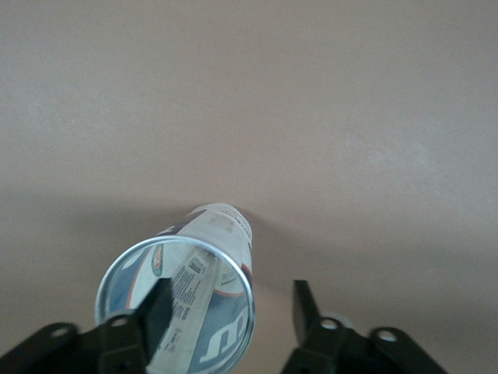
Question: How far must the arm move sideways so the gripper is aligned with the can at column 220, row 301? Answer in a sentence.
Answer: Seen from the wrist camera, the can at column 220, row 301 is offset from the fingertips by 1.1 cm to the left.

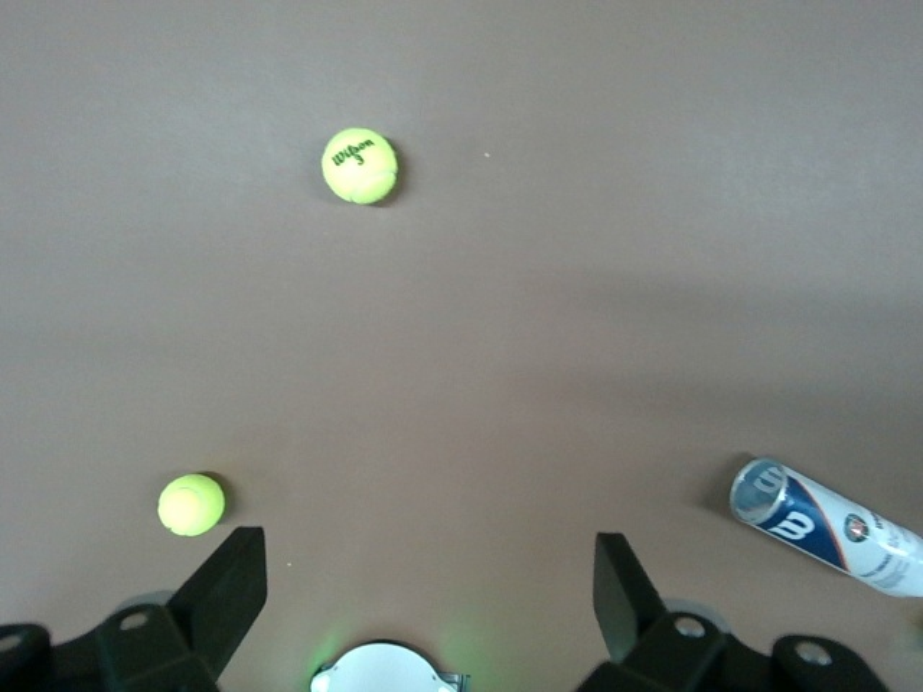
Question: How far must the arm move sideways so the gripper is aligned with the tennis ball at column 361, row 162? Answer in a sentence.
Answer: Seen from the wrist camera, the tennis ball at column 361, row 162 is offset from the fingertips by 8.5 cm to the left.

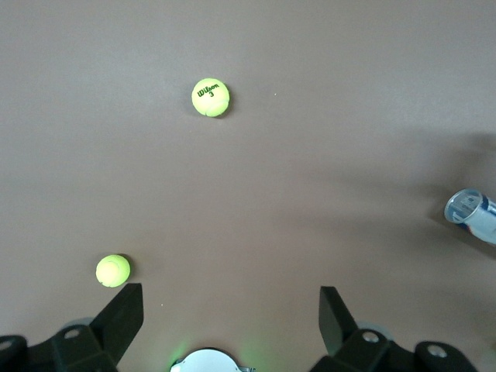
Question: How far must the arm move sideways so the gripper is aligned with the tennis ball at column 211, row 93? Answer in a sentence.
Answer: Seen from the wrist camera, the tennis ball at column 211, row 93 is offset from the fingertips by 6.0 cm to the left.

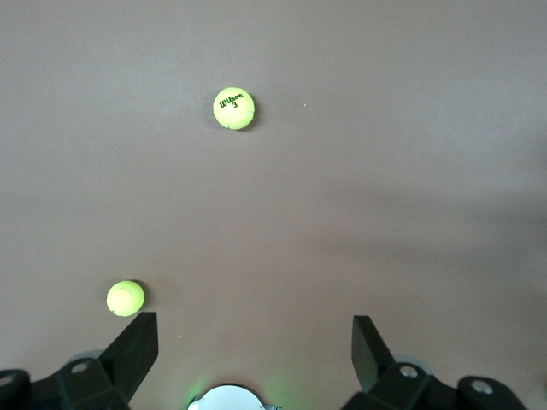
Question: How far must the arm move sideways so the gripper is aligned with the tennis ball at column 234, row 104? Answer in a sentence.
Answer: Seen from the wrist camera, the tennis ball at column 234, row 104 is offset from the fingertips by 5.8 cm to the left.

